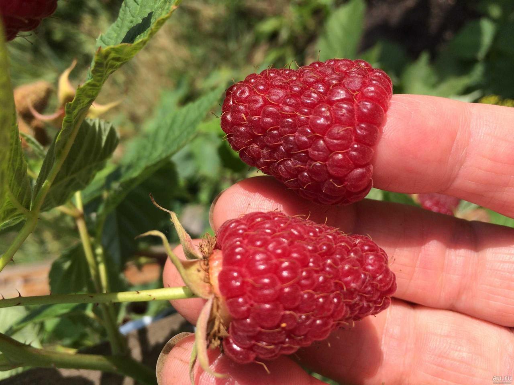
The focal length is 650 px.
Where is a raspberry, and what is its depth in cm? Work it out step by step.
Location: (278, 285)
Edges: (192, 291), (393, 274)
Apparent size = √((393 - 192)² + (291 - 274)²) = 202 px
Actual size ≈ 3.6 cm
Depth = focal length · actual size / apparent size = 650 · 3.6 / 202 = 11.6 cm
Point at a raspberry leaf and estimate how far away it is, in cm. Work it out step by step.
Location: (151, 151)
Edges: (86, 201), (223, 86)
Apparent size = √((223 - 86)² + (201 - 86)²) = 179 px
Actual size ≈ 4.3 cm
Depth = focal length · actual size / apparent size = 650 · 4.3 / 179 = 15.6 cm
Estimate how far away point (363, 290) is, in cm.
11.9
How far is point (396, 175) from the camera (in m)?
0.131
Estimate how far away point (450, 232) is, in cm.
15.0
